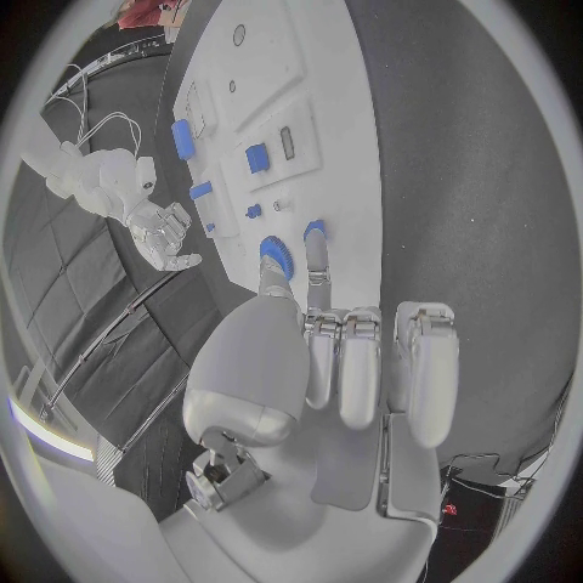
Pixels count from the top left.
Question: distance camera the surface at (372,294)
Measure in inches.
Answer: It's about 6.4 in away.

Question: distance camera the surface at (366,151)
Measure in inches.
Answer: It's about 4.0 in away.

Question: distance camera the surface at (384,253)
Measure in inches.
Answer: It's about 5.4 in away.

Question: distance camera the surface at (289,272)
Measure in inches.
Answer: It's about 8.6 in away.

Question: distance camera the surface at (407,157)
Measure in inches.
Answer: It's about 3.5 in away.

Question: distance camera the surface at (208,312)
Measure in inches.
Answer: It's about 38.9 in away.

